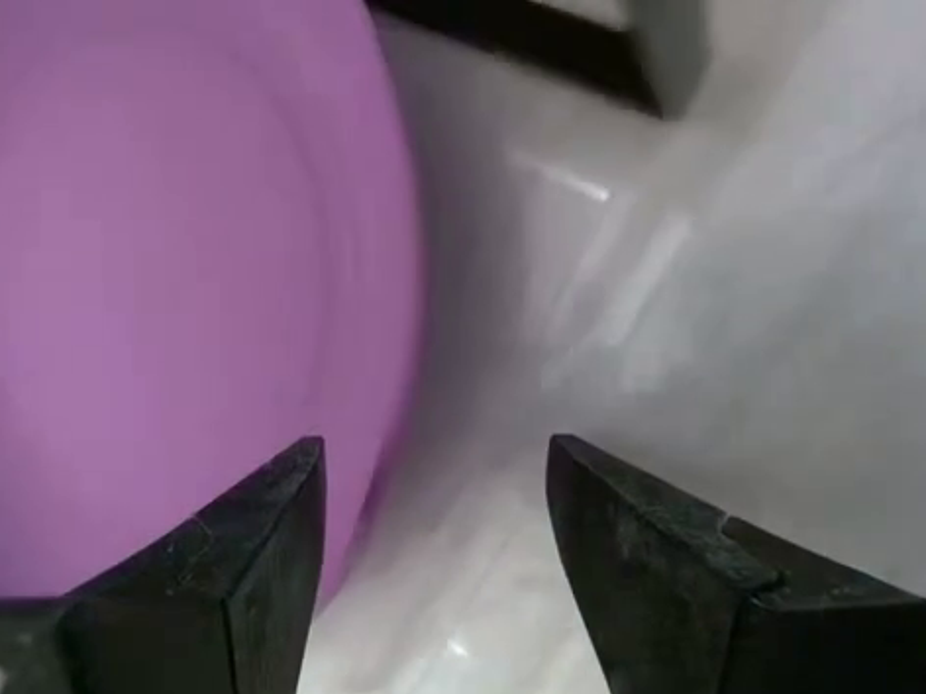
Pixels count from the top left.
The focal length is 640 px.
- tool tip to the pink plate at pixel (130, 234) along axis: 0.07 m.
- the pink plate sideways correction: Left 0.08 m.
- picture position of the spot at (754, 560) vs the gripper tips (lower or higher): Lower.
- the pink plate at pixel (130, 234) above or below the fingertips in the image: Above.
